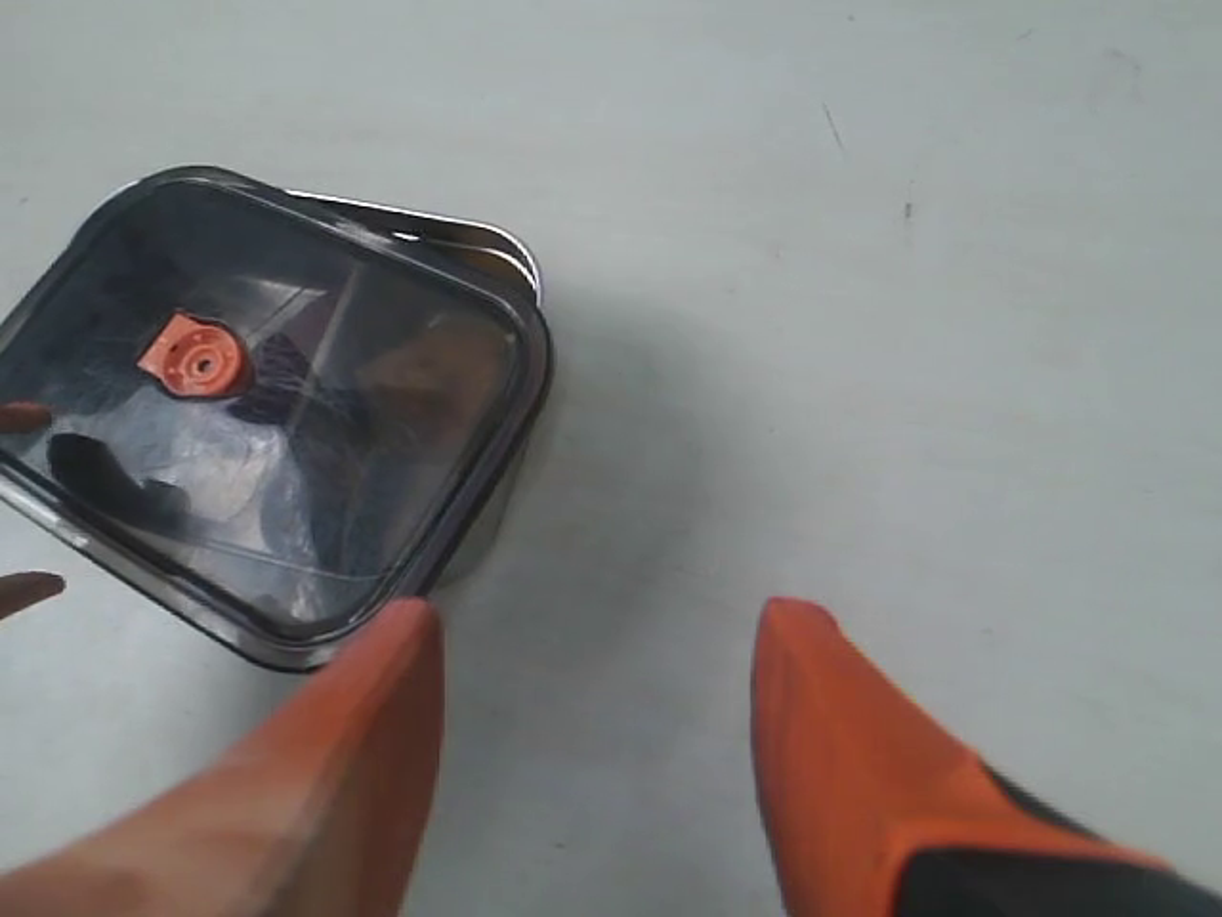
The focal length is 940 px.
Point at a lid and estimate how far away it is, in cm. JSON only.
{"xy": [235, 409], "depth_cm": 36.2}
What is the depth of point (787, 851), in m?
0.103
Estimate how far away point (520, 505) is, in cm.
38.9
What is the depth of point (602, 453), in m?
0.390
